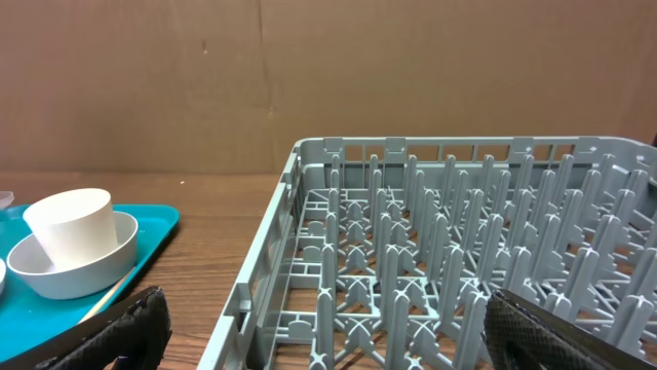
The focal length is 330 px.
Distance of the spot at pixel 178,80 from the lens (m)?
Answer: Around 0.582 m.
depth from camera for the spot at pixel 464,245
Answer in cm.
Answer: Around 39.1 cm.
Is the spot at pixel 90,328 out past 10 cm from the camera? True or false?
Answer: False.
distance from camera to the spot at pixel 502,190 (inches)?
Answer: Around 16.5 in.
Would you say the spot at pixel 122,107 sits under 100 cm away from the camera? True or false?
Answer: True.
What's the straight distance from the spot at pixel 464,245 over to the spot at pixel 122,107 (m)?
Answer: Around 0.621 m.
